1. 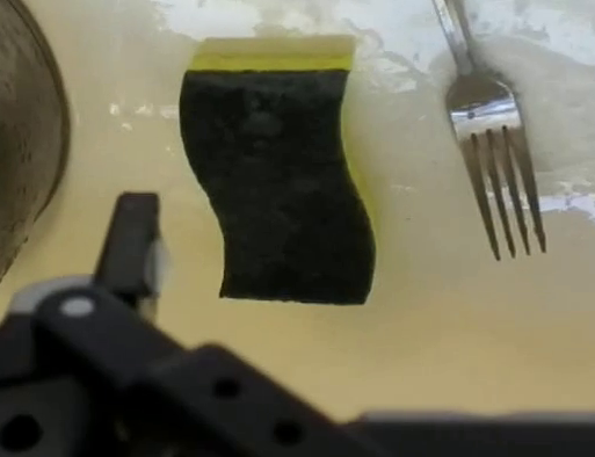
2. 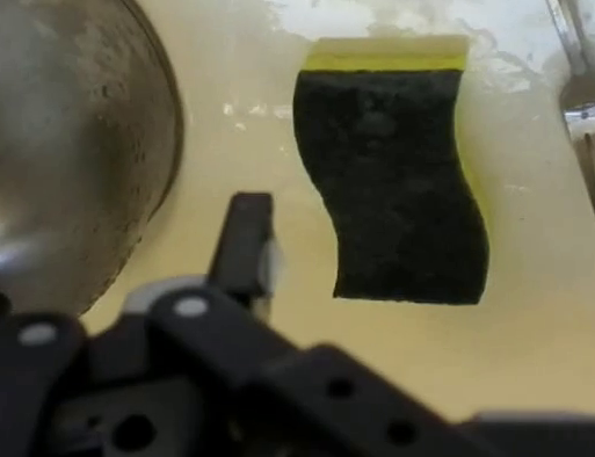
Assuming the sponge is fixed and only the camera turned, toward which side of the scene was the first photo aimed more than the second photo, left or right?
Right
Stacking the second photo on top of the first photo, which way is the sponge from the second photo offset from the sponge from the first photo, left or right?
Right
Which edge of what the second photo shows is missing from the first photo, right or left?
Left
